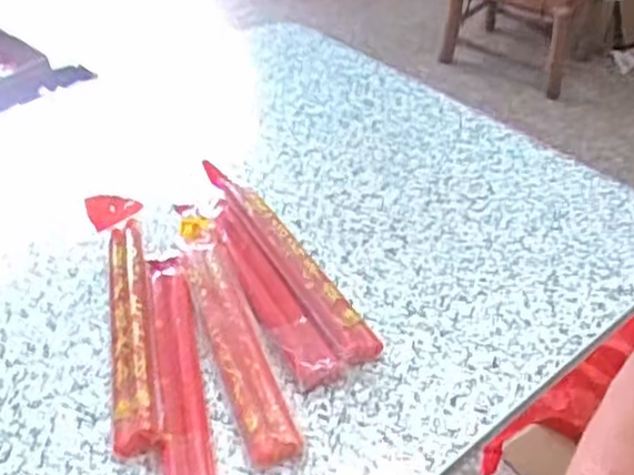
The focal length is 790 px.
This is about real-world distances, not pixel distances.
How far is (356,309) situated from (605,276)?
24.1 cm

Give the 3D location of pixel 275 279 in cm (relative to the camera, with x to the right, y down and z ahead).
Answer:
(-3.6, 3.7, 70.3)

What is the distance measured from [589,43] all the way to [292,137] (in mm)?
1203

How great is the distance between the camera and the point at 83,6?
1754 millimetres

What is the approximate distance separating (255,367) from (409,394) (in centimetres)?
12.5

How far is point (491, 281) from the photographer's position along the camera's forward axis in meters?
0.720

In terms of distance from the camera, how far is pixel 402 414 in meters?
0.607

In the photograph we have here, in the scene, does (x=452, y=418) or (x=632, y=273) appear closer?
(x=452, y=418)

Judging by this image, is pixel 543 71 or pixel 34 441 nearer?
pixel 34 441

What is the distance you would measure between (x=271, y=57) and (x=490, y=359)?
1.885 ft

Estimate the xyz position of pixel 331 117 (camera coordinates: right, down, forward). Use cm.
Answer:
(1.8, -14.0, 93.5)

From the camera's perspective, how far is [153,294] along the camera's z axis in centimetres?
69.0

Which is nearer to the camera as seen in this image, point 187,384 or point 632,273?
point 187,384

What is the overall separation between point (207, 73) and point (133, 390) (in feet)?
2.620

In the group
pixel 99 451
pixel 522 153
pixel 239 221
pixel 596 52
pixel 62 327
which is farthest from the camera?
pixel 596 52

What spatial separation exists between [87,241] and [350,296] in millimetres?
256

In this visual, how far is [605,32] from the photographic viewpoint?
1.855m

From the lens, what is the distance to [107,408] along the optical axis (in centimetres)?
61.8

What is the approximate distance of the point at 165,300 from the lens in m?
0.684

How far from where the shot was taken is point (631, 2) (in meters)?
1.858

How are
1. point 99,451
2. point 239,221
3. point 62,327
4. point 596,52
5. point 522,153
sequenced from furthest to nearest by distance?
point 596,52 > point 522,153 > point 239,221 > point 62,327 > point 99,451

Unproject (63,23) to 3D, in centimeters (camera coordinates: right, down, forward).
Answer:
(-52.7, -44.5, 175.6)

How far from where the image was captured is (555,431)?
37.18 inches
